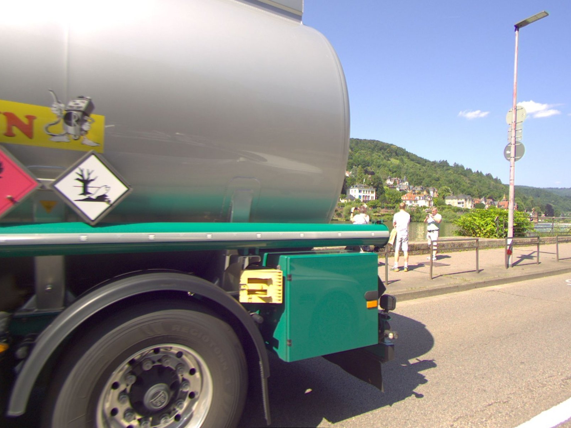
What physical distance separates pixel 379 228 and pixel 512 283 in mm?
7085

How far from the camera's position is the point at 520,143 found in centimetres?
1024

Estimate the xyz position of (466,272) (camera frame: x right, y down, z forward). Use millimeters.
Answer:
(4561, 1424, 8754)

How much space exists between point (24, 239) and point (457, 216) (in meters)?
23.2

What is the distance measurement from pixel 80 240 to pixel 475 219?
2263 centimetres

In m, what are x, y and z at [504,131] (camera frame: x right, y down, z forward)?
(6.68, -2.41, 10.58)

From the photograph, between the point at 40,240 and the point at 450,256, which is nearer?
the point at 40,240

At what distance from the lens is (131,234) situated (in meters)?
1.81

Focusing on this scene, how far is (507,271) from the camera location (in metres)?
8.99

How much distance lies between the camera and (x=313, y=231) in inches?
92.3

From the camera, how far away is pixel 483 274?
8582 millimetres

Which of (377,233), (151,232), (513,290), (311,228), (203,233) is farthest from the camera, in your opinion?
(513,290)

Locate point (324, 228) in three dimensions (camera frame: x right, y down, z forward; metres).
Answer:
(0.28, 0.10, 2.46)

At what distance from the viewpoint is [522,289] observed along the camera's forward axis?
24.1 ft

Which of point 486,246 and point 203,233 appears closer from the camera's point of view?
point 203,233

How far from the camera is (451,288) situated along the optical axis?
7.53 meters

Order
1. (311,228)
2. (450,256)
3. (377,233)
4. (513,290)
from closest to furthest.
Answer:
(311,228), (377,233), (513,290), (450,256)

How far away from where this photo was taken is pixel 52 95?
1.73 m

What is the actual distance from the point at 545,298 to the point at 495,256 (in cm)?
595

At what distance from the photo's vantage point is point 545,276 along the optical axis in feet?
30.1

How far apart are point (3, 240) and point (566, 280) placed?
10.8 meters

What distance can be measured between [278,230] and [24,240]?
130cm

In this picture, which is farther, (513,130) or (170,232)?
(513,130)
